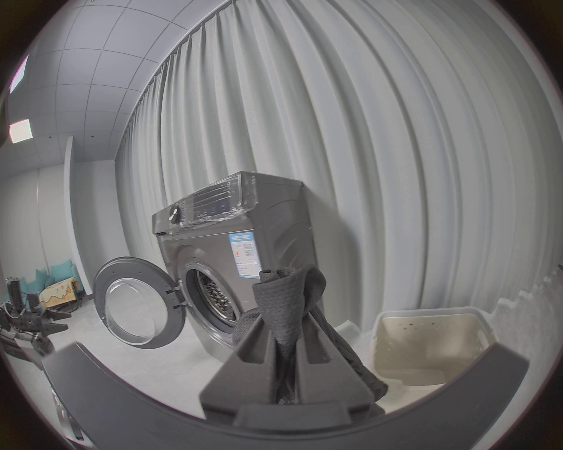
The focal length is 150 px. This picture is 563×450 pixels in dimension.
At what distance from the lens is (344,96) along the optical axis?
0.51 meters

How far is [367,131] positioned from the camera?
556 millimetres

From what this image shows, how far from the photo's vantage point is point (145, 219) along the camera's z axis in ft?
5.40

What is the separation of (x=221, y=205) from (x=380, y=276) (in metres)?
0.75

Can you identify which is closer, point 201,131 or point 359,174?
point 359,174

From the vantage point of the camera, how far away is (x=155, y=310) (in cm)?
47.6

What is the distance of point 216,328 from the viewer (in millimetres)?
530

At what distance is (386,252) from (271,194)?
61.3 cm

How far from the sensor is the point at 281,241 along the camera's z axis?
0.41m

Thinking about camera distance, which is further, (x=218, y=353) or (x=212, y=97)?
(x=212, y=97)

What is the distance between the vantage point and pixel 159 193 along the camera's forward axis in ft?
4.01

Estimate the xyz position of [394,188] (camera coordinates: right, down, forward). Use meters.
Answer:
(0.472, -0.154, 0.542)

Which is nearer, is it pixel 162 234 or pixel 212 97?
pixel 162 234

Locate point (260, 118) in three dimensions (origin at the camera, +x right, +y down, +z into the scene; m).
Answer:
(-0.117, -0.575, 0.716)

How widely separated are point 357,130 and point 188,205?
70.0 centimetres

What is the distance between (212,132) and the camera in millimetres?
900

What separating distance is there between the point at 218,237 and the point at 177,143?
1.20 m

